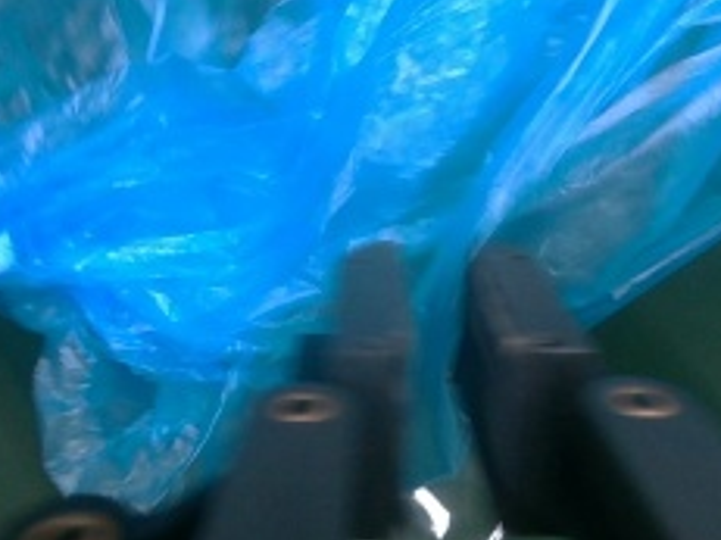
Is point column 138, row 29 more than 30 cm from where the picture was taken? no
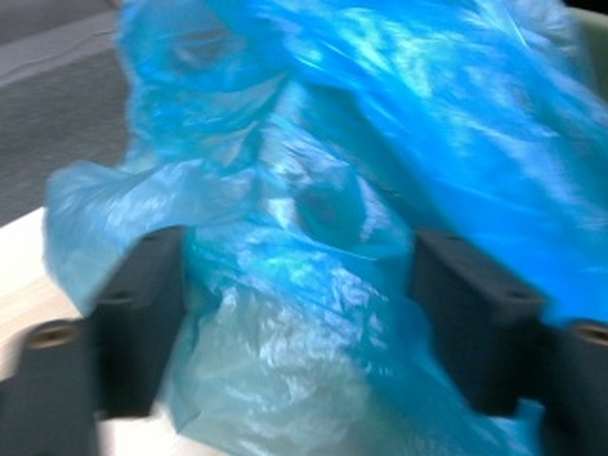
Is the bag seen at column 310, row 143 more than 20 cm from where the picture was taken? no
